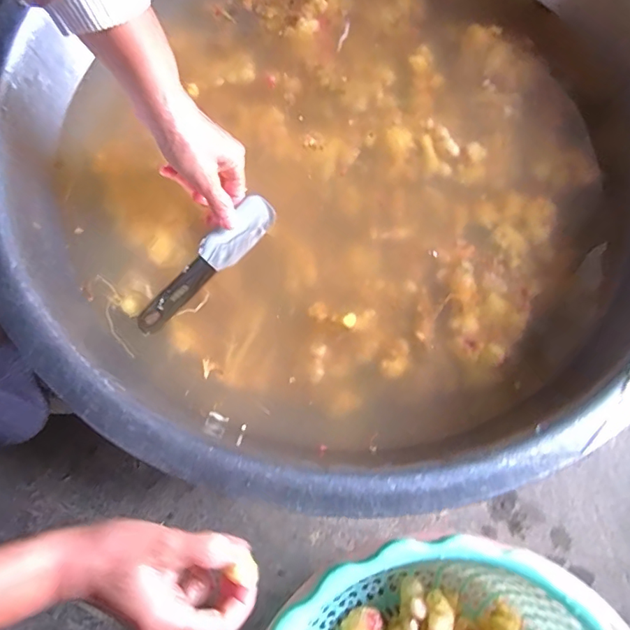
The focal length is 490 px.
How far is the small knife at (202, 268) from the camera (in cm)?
46.4
